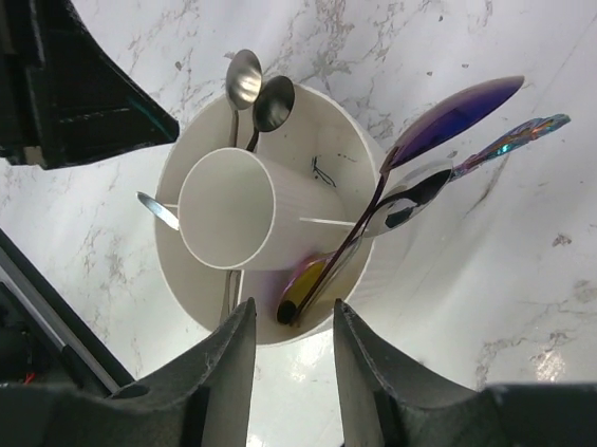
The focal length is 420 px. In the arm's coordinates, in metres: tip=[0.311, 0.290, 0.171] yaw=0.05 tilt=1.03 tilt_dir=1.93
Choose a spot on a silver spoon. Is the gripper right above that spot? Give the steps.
Silver spoon: at (274, 105)
Going straight down, the gripper lands at: (396, 301)
Error right in the image ≈ -0.038 m
Error up in the image ≈ 0.107 m
Image right, in the arm's axes = (cos(yaw), sin(yaw)) = (cos(0.05), sin(0.05)) = (0.999, 0.050)
Image up, in the arm's axes = (-sin(yaw), cos(yaw)) = (-0.050, 0.999)
Move = error right × image right + error up × image up = -0.038 × (0.999, 0.050) + 0.107 × (-0.050, 0.999) = (-0.043, 0.105) m
New position = tip + move = (0.311, 0.290) + (-0.043, 0.105) = (0.268, 0.395) m
Length of the move = √((-0.043)² + 0.105²) = 0.113 m
Lined up (within 0.02 m)? 0.113 ≥ 0.02, so no
